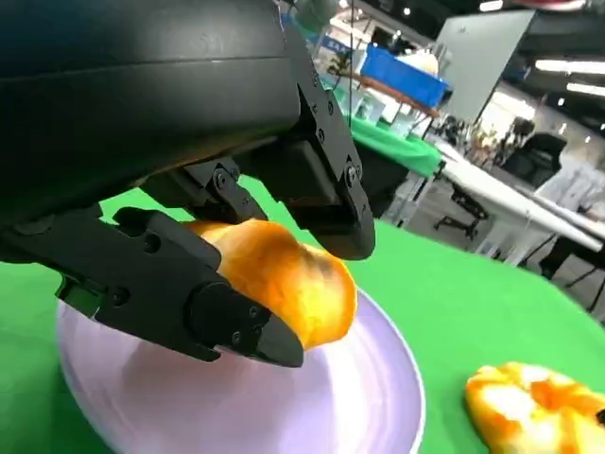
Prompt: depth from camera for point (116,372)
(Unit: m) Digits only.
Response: 0.162

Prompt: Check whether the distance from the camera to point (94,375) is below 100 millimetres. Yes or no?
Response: no

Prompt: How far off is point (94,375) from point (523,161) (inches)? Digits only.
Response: 142.5

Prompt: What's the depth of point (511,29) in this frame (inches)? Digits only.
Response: 44.5

